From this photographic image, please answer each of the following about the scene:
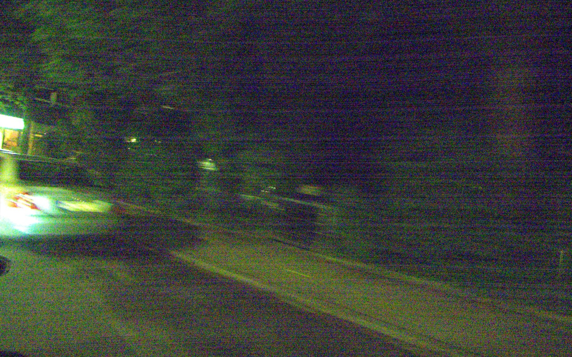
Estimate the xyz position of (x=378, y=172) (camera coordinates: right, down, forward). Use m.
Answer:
(3.82, -0.57, 12.26)

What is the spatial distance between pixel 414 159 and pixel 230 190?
16.0 feet

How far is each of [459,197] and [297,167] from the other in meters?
3.78

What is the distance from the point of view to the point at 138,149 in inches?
391

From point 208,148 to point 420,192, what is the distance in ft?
20.0

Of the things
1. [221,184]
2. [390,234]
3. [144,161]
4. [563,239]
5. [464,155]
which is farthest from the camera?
[144,161]

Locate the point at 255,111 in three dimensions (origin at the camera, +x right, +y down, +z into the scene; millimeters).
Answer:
(-906, -2039, 8319)

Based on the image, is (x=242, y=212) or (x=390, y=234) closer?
(x=390, y=234)

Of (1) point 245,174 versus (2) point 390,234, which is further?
(1) point 245,174

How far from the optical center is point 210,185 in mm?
8385

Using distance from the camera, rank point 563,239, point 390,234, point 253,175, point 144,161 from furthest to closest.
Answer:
point 144,161, point 253,175, point 390,234, point 563,239

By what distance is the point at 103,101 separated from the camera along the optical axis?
12.5 metres

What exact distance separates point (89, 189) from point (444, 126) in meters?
6.17

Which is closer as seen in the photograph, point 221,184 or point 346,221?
point 346,221

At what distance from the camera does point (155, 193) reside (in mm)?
9186

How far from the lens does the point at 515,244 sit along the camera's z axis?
462cm

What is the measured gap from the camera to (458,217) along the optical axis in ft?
16.7

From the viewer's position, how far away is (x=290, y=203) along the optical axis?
27.6ft

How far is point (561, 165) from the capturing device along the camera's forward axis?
745cm

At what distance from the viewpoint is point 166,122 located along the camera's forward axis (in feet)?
34.3

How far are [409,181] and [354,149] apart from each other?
6.74 m

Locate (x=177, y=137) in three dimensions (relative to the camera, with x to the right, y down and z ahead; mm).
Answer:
(-3240, -1385, 8686)

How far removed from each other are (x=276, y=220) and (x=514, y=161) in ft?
17.5
